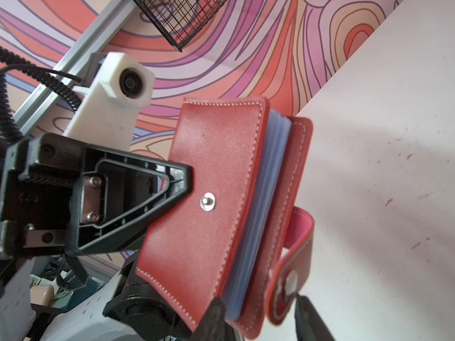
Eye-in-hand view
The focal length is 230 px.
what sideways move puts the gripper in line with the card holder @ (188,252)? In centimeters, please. Left by 3.3 centimeters.
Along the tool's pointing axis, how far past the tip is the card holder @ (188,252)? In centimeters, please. 2.7 centimeters.
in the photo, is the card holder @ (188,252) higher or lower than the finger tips Higher.
